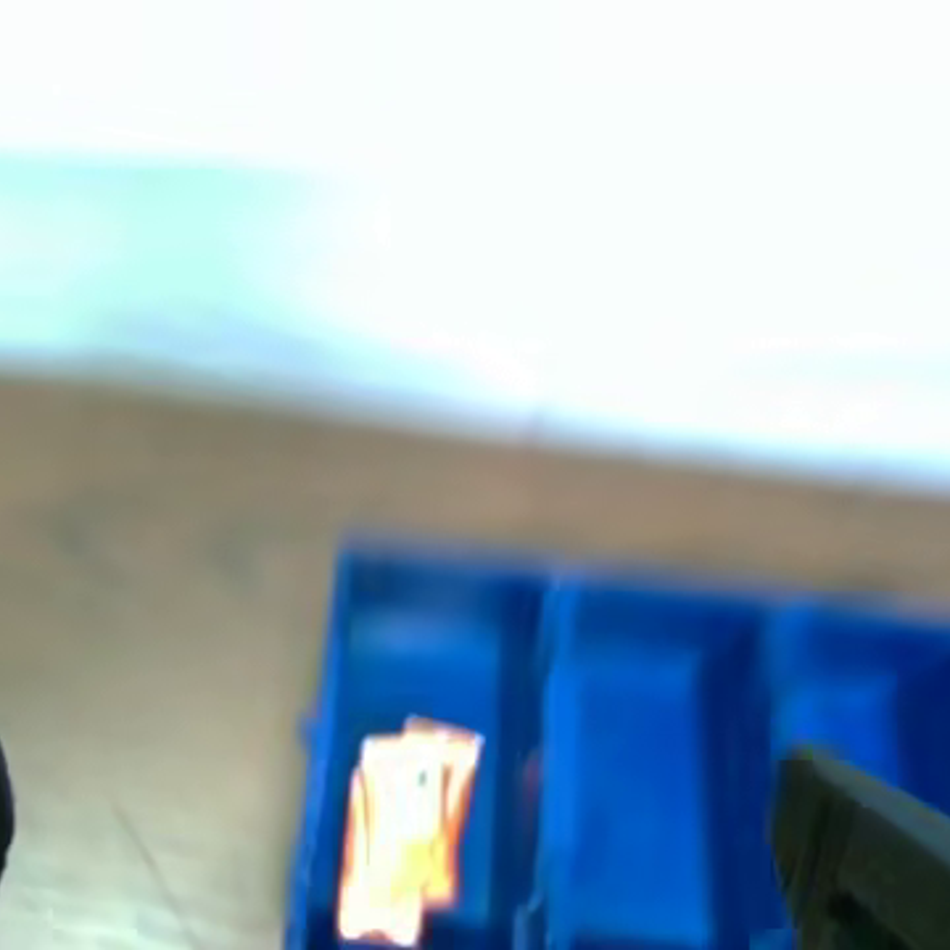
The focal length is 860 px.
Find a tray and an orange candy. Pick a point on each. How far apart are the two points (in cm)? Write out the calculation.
Tray: at (655, 766), depth ≈ 41.2 cm
Orange candy: at (410, 824), depth ≈ 34.7 cm
Difference across the image ≈ 12.2 cm
Depth difference = 41.2 - 34.7 = 6.5 cm
Total distance = sqrt(difference across the image^2 + depth difference^2) = sqrt(12.2^2 + 6.5^2) = 13.8 cm
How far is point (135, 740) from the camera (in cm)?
40.3
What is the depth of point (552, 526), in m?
0.473
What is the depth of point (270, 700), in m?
0.417
